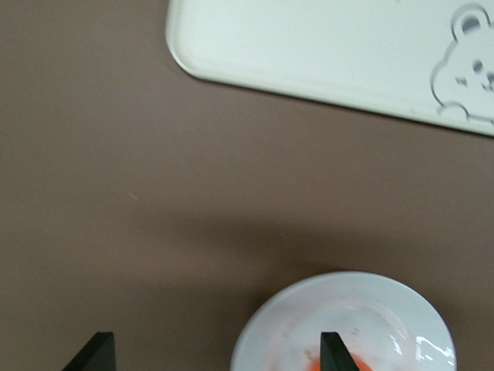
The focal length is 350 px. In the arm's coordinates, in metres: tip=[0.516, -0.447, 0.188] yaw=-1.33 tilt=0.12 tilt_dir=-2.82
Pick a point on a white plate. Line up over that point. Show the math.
White plate: pixel (386, 324)
Where the gripper would land: (228, 229)
Gap right in the image: about 0.164 m
Gap up in the image: about -0.104 m
Image right, in the arm's axes = (cos(yaw), sin(yaw)) = (cos(-1.33), sin(-1.33)) = (0.238, -0.971)
Image up, in the arm's axes = (-sin(yaw), cos(yaw)) = (0.971, 0.238)
Move = gap right * image right + gap up * image up = 0.164 * (0.238, -0.971) + (-0.104) * (0.971, 0.238) = (-0.062, -0.184) m
Goal = tip + move = (0.516, -0.447) + (-0.062, -0.184) = (0.454, -0.631) m
Length of the move = sqrt((-0.062)^2 + (-0.184)^2) = 0.194 m
Lined up before the move (within 0.02 m)? 0.194 >= 0.02, so no
